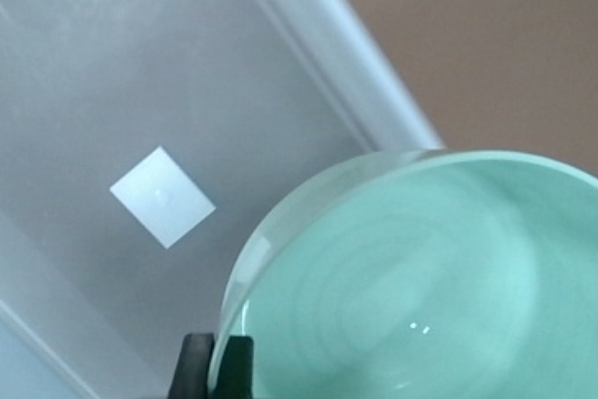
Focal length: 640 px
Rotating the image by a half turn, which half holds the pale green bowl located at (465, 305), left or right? Left
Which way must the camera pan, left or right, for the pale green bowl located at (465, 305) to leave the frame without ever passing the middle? Left
